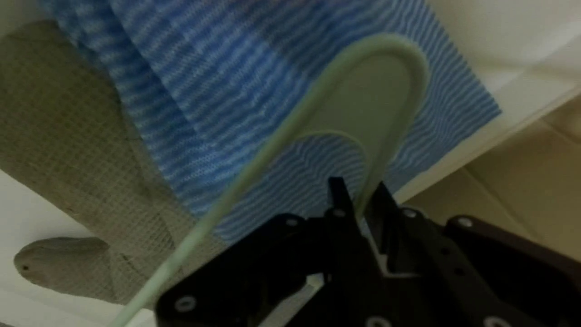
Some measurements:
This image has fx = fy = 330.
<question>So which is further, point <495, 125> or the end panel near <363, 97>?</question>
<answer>Point <495, 125></answer>
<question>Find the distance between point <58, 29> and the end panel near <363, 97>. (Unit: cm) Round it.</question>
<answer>14 cm</answer>
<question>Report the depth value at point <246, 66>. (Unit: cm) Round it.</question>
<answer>15 cm</answer>
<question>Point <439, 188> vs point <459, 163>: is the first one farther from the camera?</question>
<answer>Yes</answer>
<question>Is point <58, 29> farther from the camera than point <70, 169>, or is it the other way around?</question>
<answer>Point <70, 169></answer>
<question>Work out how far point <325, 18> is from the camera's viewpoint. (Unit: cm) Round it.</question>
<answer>17 cm</answer>
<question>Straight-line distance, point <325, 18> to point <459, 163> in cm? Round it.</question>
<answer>16 cm</answer>
